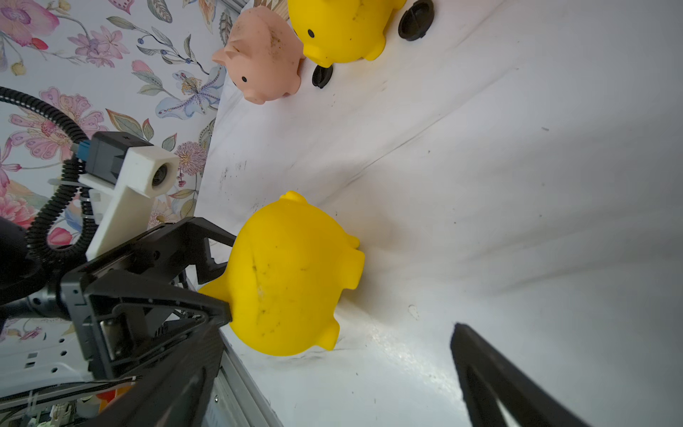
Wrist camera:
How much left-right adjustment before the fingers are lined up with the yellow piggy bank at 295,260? Left: 0.026 m
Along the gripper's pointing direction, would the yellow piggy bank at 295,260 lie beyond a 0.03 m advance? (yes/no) Yes
